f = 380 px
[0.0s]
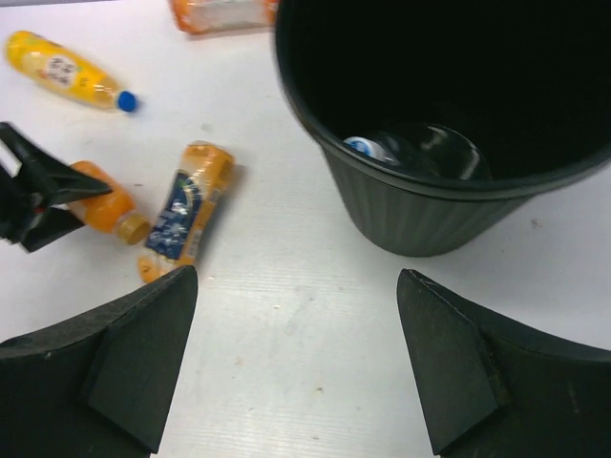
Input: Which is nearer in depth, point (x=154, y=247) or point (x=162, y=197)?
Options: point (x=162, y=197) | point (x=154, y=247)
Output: point (x=154, y=247)
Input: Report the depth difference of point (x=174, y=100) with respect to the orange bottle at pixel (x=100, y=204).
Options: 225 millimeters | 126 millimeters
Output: 126 millimeters
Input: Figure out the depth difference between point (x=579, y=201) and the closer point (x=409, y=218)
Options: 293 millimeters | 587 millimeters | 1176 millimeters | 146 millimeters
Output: 146 millimeters
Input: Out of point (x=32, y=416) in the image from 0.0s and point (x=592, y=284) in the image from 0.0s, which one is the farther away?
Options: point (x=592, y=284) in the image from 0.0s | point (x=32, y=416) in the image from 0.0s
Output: point (x=592, y=284) in the image from 0.0s
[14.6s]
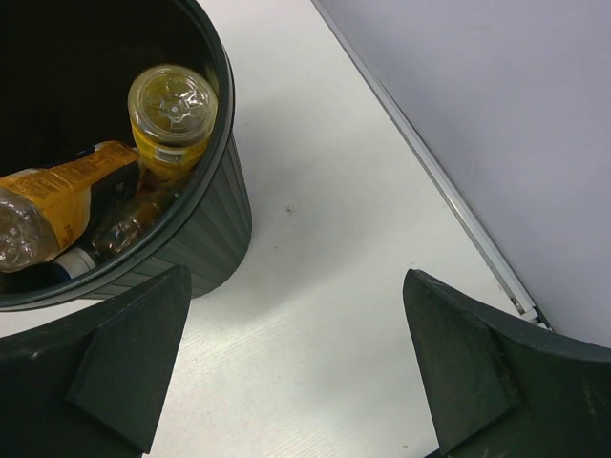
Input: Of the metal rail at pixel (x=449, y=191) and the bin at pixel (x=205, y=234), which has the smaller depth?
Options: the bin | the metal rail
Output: the bin
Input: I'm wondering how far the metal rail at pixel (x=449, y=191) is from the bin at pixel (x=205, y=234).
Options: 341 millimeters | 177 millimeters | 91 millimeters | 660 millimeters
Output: 341 millimeters
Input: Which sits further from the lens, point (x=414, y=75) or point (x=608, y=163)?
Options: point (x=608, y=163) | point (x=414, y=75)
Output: point (x=414, y=75)
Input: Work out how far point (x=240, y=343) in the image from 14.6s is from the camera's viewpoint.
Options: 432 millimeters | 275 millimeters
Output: 432 millimeters
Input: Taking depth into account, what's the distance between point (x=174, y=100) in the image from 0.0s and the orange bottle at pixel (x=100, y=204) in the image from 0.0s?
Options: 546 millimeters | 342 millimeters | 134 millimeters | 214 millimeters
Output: 214 millimeters
